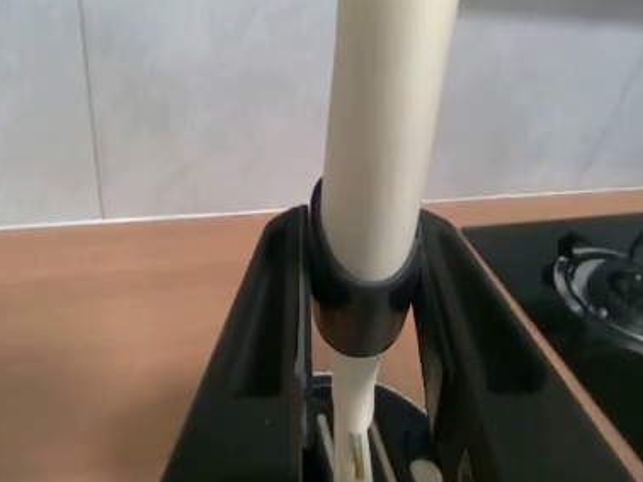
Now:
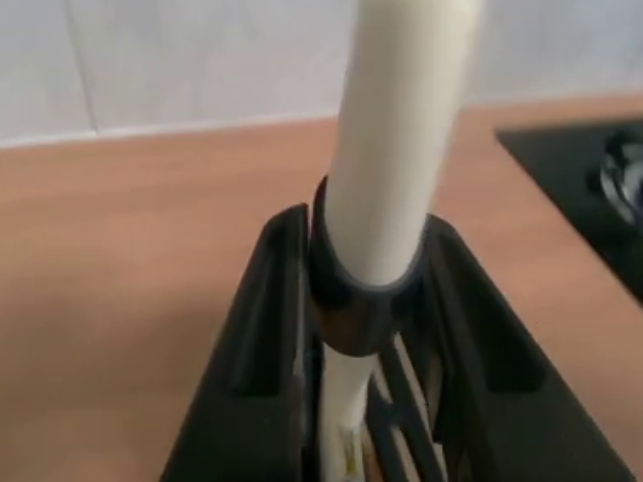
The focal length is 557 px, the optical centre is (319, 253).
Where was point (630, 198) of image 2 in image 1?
[578, 293]
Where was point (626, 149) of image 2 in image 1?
[576, 249]
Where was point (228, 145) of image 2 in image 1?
[222, 234]
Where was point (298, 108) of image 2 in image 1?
[286, 201]
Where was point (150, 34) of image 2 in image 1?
[160, 137]
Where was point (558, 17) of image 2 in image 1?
[516, 132]
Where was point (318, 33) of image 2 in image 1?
[307, 139]
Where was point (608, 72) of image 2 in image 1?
[560, 177]
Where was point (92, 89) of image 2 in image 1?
[103, 180]
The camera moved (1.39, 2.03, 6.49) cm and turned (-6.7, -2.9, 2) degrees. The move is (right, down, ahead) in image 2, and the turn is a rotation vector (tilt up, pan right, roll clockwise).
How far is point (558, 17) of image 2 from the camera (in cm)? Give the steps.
In image 1: (516, 132)
Lens distortion: small
Corrected for the turn = (516, 132) rotated by (6.7, 2.9, -2) degrees = (550, 51)
Disparity in y = 51 - 17 = 34 px
Pixels from centre = 51 - 253 = -202 px
Depth = (focal length * move down - pixels from centre * move ahead) / disparity = (557 * 2.03 - (-202) * 6.49) / 34 = (1130.71 - (-1310.98)) / 34 = 2441.69 / 34 = 71.8 cm
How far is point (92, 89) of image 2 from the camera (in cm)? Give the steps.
In image 1: (103, 180)
Lens distortion: small
Corrected for the turn = (103, 180) rotated by (6.7, 2.9, -2) degrees = (127, 122)
Disparity in x = 127 - 92 = 35 px
Pixels from centre = 127 - 319 = -192 px
Depth = (focal length * move right - pixels from centre * move ahead) / disparity = (557 * 1.39 - (-192) * 6.49) / 35 = (774.23 - (-1246.08)) / 35 = 2020.31 / 35 = 57.7 cm
